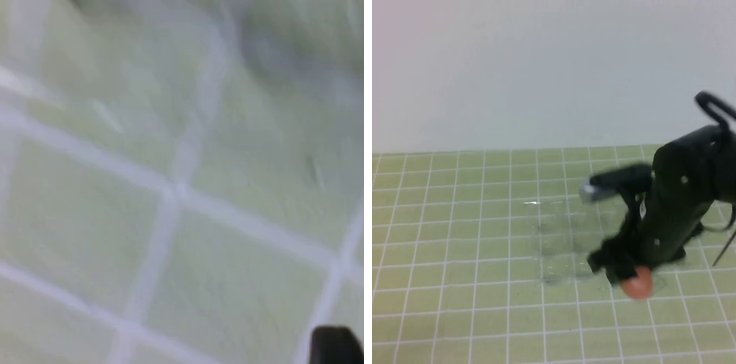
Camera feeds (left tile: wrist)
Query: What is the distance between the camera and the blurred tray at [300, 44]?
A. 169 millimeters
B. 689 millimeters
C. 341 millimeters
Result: A
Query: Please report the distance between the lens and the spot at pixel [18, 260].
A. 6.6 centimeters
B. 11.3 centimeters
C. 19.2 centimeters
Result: C
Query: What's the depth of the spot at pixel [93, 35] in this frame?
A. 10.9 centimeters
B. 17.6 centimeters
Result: B
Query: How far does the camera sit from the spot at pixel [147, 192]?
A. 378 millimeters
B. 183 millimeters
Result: B
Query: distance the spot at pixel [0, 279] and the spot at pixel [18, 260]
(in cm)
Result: 0.8 centimeters.
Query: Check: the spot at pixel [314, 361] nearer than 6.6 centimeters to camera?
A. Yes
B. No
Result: B
